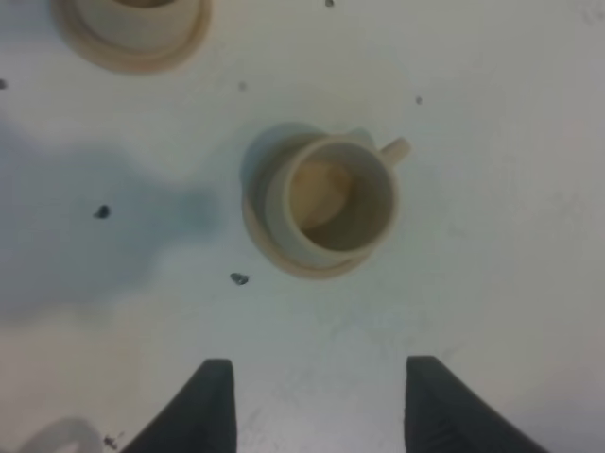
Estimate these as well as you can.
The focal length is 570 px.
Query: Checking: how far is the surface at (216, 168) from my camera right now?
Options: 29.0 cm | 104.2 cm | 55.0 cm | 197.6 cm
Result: 29.0 cm
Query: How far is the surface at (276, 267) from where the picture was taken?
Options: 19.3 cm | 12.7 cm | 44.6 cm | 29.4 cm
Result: 29.4 cm
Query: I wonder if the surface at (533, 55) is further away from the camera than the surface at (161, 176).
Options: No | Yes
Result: Yes
